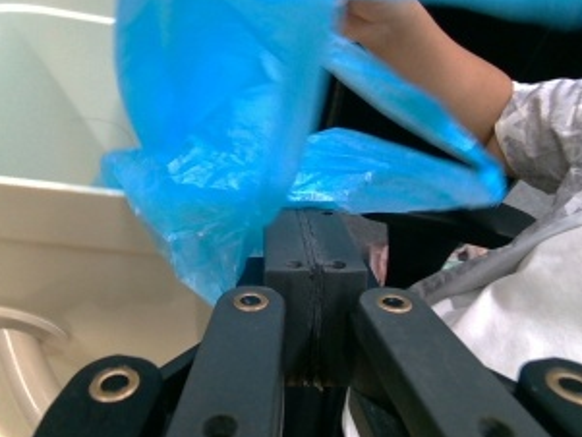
**Question:** Depth reading at the spot at x=488, y=231?
**Answer:** Approx. 0.530 m

**Question:** What is the distance between the spot at x=521, y=80 and the spot at x=432, y=352, measured point to point?
**Answer:** Approx. 1.296 m

**Question:** i need the depth for the spot at x=391, y=51
**Answer:** Approx. 0.391 m

**Question:** What distance separates the spot at x=565, y=323 from the camera?
**Answer:** Approx. 0.325 m

**Question:** nearer the camera? the spot at x=33, y=173 or the spot at x=432, y=352
**Answer:** The spot at x=432, y=352

**Question:** Compute the norm of the vector from the spot at x=33, y=173 to the spot at x=565, y=323.
**Answer:** Approx. 0.384 m

**Question:** the depth at the spot at x=577, y=45?
**Answer:** Approx. 1.077 m

